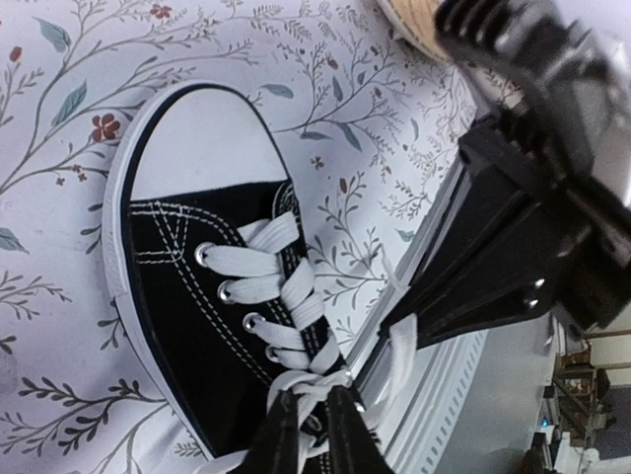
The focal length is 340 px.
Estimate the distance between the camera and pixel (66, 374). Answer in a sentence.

Seen from the camera, pixel (66, 374) lies at a depth of 105 mm.

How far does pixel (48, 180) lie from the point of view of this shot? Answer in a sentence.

Measured from the camera, pixel (48, 180) is 113 mm away.

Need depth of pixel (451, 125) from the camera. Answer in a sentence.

Pixel (451, 125) has a depth from the camera of 390 mm.

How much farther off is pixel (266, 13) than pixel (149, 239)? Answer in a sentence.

Pixel (266, 13) sits deeper in the scene than pixel (149, 239), by 105 mm.

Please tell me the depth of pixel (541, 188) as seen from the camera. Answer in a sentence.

The camera depth at pixel (541, 188) is 102 mm.

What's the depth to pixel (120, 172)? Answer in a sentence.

Pixel (120, 172) lies at roughly 112 mm from the camera.

